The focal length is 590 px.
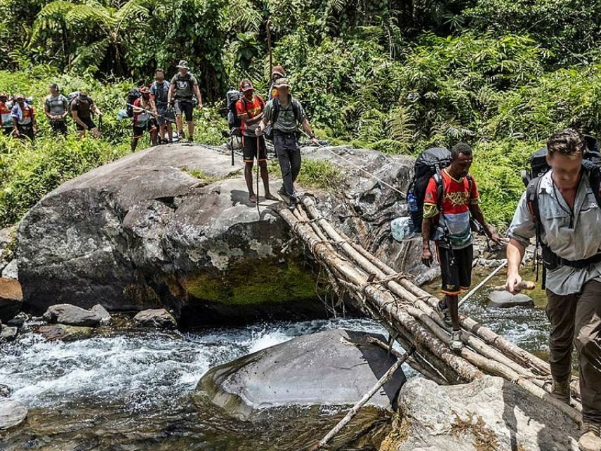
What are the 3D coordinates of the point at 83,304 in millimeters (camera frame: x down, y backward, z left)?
(1385, -10608, 3806)

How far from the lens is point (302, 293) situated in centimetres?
918

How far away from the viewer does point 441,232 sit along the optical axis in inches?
226

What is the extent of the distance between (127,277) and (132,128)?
5735 mm

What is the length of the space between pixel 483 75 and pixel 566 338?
51.3 ft

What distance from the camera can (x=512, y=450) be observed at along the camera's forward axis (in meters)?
3.96

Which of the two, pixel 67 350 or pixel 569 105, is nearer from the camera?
pixel 67 350

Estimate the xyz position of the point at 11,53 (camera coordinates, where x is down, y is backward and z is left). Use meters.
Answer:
(-6.01, -21.16, 10.09)

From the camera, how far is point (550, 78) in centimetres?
1740

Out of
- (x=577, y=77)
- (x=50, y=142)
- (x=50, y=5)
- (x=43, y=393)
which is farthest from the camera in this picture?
(x=50, y=5)

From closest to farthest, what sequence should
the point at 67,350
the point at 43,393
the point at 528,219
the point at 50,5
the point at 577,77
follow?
the point at 528,219 < the point at 43,393 < the point at 67,350 < the point at 577,77 < the point at 50,5

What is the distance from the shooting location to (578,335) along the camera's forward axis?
383cm

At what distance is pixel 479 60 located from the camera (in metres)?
18.2

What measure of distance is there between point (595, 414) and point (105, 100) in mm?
16535

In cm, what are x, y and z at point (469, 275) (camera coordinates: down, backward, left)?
(51, -604, -173)

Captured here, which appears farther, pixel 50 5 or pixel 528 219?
pixel 50 5

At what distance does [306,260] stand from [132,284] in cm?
338

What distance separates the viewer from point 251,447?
237 inches

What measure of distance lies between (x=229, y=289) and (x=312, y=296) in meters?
1.26

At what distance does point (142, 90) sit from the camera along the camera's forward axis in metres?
14.3

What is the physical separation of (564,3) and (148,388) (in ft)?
64.7

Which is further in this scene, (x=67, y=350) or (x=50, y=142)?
(x=50, y=142)

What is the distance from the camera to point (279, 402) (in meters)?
6.75
